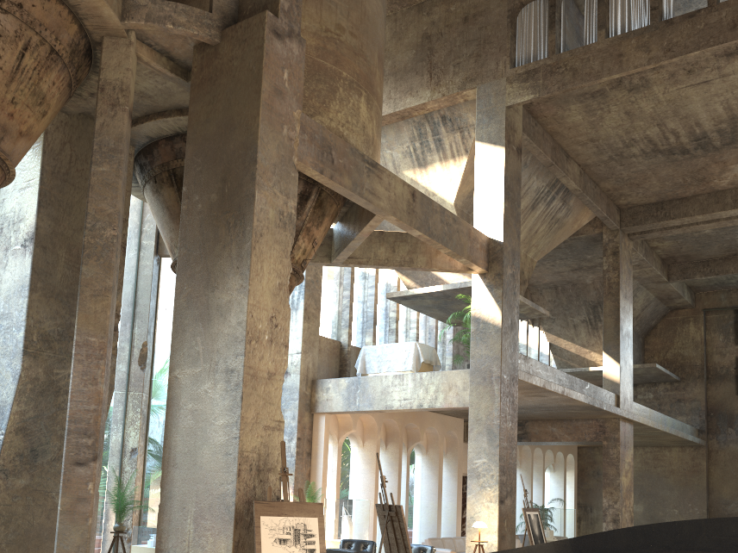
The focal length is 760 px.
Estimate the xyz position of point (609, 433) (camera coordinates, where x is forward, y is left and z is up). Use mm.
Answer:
(18945, -6103, -3973)

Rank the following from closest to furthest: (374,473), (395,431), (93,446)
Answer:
1. (93,446)
2. (374,473)
3. (395,431)

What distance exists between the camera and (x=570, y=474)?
89.2 ft

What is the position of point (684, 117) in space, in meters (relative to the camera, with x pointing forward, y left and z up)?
(15.85, -6.27, 3.10)

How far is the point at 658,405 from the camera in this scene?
2724 centimetres

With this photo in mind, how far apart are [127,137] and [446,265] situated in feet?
22.4

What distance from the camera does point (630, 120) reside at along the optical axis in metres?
16.0

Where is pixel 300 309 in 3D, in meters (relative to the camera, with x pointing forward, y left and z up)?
(16.22, 1.46, -0.71)

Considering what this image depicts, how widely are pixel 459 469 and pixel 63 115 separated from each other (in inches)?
550

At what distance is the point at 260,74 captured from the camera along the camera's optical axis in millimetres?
8026

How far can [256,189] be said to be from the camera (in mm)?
7675

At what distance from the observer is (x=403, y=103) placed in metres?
16.0

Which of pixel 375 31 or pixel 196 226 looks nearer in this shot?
pixel 196 226

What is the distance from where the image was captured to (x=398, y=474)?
17727mm

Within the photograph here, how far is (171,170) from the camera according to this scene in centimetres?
1074

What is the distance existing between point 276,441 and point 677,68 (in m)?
10.7

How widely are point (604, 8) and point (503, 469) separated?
26.5ft

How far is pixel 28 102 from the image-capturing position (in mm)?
8019

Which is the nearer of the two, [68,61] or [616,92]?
[68,61]

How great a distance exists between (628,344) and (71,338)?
14878 millimetres

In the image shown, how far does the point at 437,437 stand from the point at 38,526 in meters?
12.0

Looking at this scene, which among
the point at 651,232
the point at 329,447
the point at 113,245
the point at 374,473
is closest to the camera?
the point at 113,245
